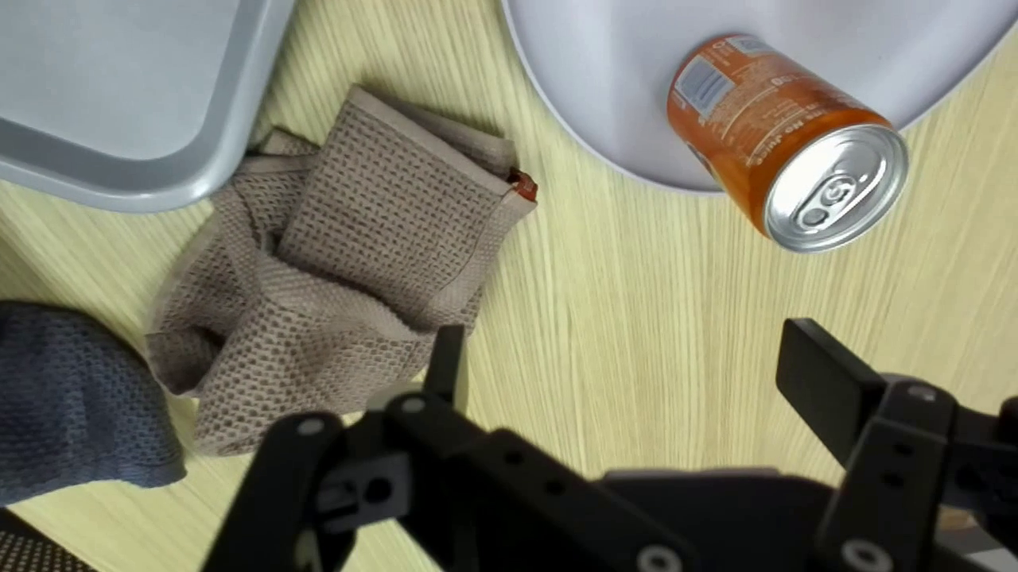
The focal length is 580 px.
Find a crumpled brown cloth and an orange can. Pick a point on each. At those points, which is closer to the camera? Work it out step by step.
Crumpled brown cloth: pixel (382, 215), depth ≈ 26.5 cm
Orange can: pixel (740, 119), depth ≈ 22.8 cm
Compare the depths: 22.8 < 26.5
Closer: orange can
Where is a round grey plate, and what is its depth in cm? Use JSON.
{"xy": [605, 87], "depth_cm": 27.9}
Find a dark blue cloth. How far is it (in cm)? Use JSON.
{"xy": [75, 396], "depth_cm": 30.7}
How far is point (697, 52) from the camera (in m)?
0.272
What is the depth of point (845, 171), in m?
0.208
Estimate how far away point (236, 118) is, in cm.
25.0
